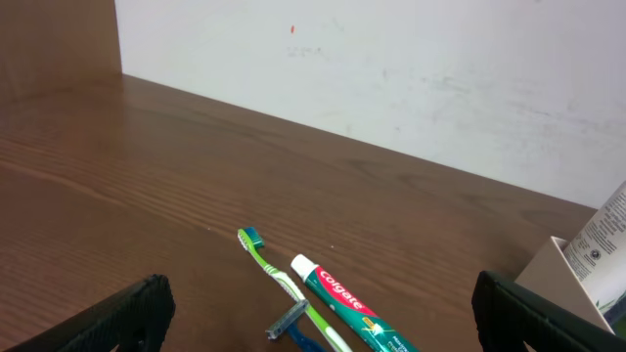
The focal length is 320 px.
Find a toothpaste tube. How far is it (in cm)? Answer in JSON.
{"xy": [364, 321], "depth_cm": 26.5}
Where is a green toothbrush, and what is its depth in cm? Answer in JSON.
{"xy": [248, 236], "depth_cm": 33.0}
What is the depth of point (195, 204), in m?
0.372
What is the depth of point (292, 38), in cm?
56.1
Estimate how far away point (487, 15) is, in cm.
48.0
